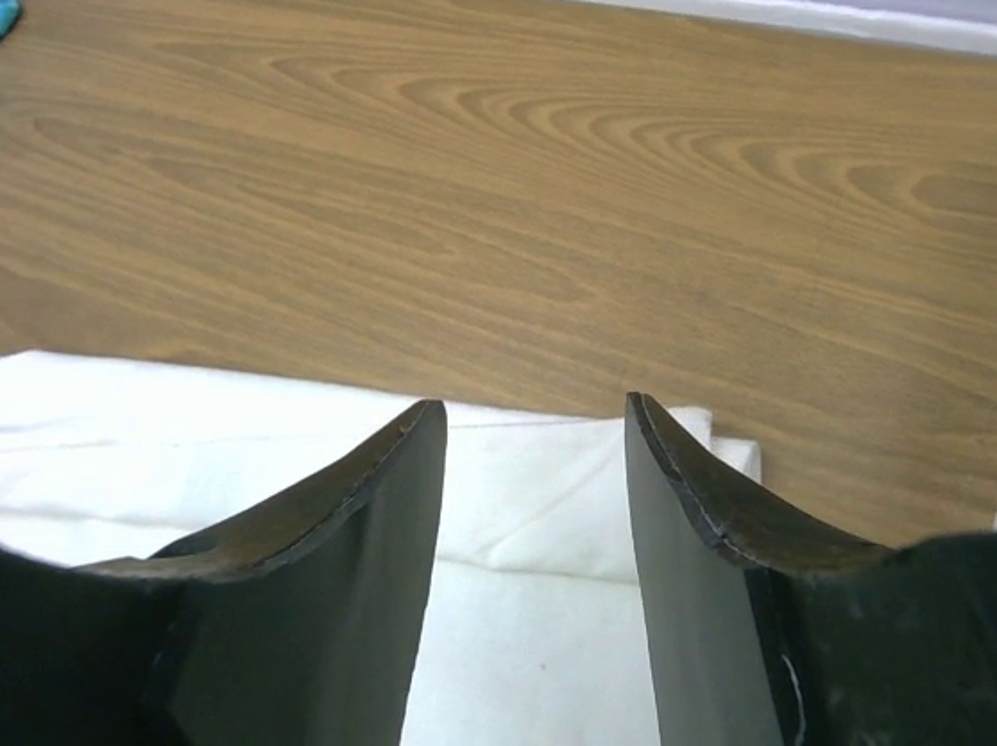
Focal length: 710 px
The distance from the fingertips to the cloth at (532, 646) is 0.12 m.
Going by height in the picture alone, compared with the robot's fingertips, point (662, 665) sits lower.
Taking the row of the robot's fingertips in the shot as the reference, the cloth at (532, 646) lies below it.
